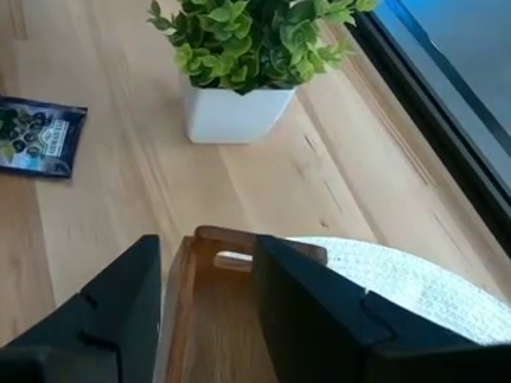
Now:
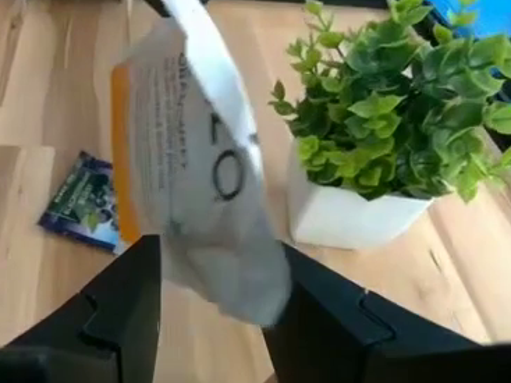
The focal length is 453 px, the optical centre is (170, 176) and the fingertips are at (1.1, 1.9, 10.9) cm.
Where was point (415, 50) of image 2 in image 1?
out of view
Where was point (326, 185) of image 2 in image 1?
[206, 87]
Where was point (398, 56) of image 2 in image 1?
out of view
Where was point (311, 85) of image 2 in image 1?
[184, 1]
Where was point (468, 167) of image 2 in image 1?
[307, 54]
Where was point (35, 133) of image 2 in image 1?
out of view
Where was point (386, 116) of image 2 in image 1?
[240, 19]
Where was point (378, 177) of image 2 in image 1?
[245, 74]
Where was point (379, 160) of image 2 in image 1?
[244, 59]
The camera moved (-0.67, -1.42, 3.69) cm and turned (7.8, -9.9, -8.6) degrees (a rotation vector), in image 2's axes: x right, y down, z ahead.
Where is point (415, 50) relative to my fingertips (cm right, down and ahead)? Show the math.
Same point in image 1: out of view, so can't triangulate
Depth ≈ 19.2 cm
Right of the camera = (x - centre x) · depth / focal length = (415 - 170) · 19.2 / 453 = 10.4 cm
Down from the camera = (y - centre y) · depth / focal length = (50 - 176) · 19.2 / 453 = -5.3 cm
From the fingertips = (right, down, depth) - fingertips = (10.4, -5.3, 19.2) - (1.1, 1.9, 10.9) = (9.3, -7.2, 8.3) cm
Between the fingers? no
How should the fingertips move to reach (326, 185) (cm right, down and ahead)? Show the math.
Same point in image 1: (206, 87)
Lens distortion: small
Without the rotation = (206, 87) rotated by (-7.8, 9.9, 8.6) degrees = (294, 160)
Disparity in x = 294 - 326 = -32 px
Pixels from centre = 294 - 170 = 124 px
Depth = (focal length · move right - pixels from centre · move ahead) / disparity = (453 · (-0.67) - 124 · 3.69) / (-32) = (-303.51 - 457.56) / (-32) = -761.07 / (-32) = 23.8 cm
Right of the camera = (x - centre x) · depth / focal length = (326 - 170) · 23.8 / 453 = 8.2 cm
Down from the camera = (y - centre y) · depth / focal length = (185 - 176) · 23.8 / 453 = 0.5 cm
From the fingertips = (right, down, depth) - fingertips = (8.2, 0.5, 23.8) - (1.1, 1.9, 10.9) = (7.1, -1.4, 12.9) cm
Between the fingers? no
